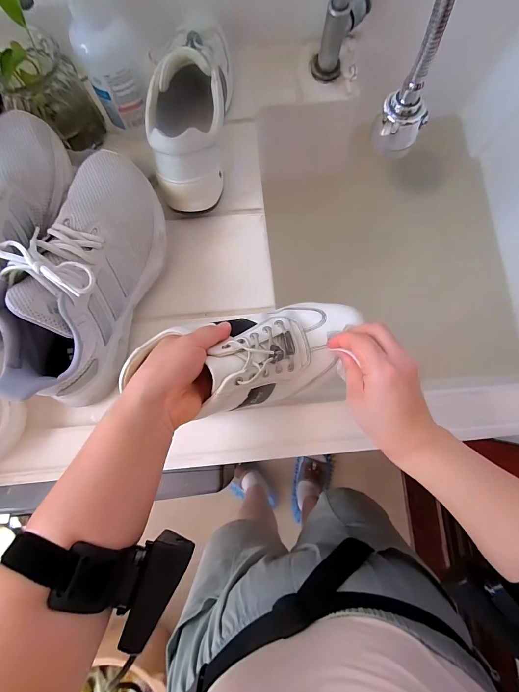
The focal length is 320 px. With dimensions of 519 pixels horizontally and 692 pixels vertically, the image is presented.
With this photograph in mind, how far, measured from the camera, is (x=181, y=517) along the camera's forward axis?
1399mm

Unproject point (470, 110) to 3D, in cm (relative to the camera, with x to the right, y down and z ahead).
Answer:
(38.8, -43.3, 59.1)

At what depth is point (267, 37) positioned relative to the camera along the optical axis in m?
0.473

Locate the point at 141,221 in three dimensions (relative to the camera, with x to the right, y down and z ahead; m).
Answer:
(-0.131, -0.137, 0.354)

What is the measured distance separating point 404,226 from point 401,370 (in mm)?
496

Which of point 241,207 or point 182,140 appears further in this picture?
point 241,207

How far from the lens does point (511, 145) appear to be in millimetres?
527

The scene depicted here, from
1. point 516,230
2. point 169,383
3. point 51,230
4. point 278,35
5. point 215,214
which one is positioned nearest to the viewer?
point 169,383

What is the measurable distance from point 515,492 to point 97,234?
438 mm

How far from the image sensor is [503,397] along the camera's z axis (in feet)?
1.438

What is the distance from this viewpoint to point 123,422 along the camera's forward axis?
0.797ft

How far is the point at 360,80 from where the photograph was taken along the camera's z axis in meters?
0.466

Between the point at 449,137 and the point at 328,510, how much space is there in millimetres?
760

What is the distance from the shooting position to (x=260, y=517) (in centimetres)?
99.4

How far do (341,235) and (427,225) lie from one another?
0.546ft

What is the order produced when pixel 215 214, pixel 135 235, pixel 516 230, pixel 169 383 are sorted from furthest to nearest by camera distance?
pixel 516 230, pixel 215 214, pixel 135 235, pixel 169 383

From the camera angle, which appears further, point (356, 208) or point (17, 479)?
point (356, 208)

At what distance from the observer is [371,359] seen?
0.279 meters

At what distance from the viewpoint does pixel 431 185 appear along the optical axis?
2.074 ft

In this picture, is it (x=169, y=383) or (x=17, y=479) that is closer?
(x=169, y=383)

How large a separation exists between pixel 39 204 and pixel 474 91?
729 mm

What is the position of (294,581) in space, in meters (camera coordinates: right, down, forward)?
(0.039, 0.265, 0.362)

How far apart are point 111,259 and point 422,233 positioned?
0.590 m
